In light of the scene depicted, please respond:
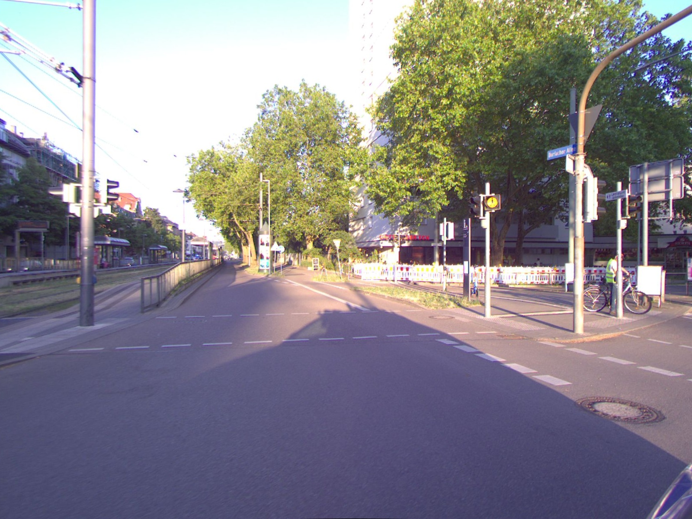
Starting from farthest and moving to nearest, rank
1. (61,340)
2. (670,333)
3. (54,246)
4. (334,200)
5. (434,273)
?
(54,246) > (334,200) > (434,273) > (670,333) > (61,340)

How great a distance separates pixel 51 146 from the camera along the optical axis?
65.6 m

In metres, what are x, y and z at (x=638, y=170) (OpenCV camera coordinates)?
(9.56, -2.80, 13.82)

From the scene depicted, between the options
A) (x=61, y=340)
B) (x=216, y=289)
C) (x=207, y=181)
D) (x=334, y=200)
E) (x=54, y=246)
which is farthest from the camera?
(x=54, y=246)

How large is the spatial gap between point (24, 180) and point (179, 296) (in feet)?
163

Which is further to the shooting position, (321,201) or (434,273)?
(321,201)

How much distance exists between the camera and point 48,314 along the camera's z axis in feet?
37.7

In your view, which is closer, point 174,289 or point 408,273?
point 174,289

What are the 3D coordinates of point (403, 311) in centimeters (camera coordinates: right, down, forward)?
(168, 145, 1250)

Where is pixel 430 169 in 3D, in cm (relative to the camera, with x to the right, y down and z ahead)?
(518, -531, 2622)

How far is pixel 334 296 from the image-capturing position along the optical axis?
56.8 ft

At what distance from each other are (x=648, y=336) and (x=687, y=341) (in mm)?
724

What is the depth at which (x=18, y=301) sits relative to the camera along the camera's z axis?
594 inches

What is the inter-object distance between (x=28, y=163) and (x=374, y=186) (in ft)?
156

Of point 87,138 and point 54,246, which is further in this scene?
point 54,246

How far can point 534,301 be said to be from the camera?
14043 millimetres

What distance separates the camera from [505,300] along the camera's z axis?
14558 millimetres

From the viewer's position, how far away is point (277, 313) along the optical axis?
11.9m

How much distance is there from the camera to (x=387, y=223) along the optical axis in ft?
148

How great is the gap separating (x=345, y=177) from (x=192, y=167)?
126 ft

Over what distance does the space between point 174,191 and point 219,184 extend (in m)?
40.4

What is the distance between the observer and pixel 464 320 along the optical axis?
422 inches

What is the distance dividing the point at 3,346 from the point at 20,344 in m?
0.24
